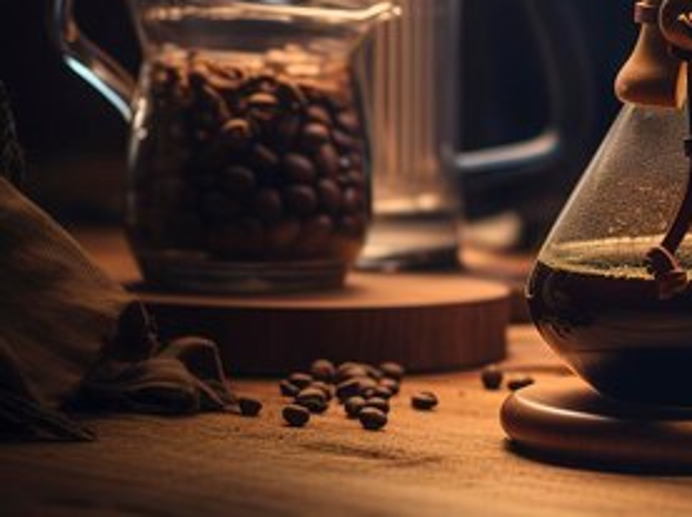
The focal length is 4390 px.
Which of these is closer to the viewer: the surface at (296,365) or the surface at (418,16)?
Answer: surface at (296,365)
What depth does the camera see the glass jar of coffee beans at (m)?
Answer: 1.59
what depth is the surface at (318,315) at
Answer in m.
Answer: 1.58
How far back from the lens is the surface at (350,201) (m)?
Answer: 1.62
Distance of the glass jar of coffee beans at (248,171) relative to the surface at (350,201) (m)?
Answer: 0.05
